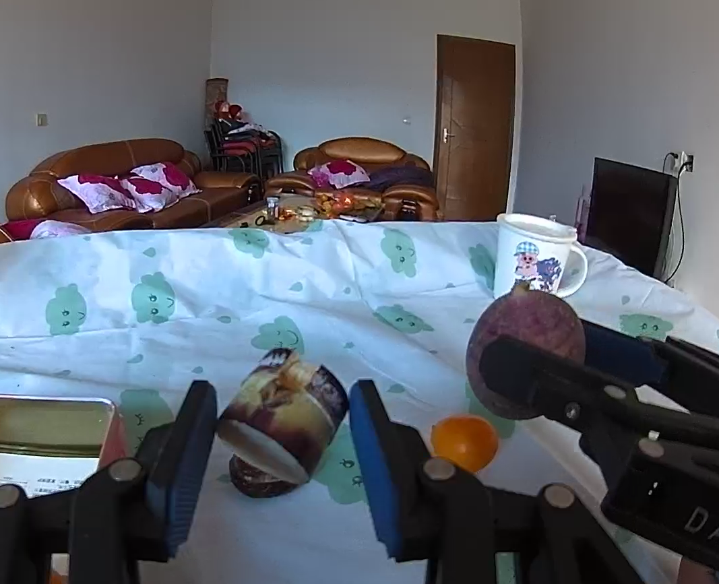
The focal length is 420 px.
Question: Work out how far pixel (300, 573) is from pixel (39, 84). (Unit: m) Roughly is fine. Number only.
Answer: 3.16

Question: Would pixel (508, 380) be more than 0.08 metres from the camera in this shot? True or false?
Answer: true

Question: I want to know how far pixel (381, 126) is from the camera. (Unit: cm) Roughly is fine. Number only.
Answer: 421

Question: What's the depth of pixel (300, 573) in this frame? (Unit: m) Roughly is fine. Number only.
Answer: 0.15

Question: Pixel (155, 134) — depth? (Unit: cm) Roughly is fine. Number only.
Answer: 337

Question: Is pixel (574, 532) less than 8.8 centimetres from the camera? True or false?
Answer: true

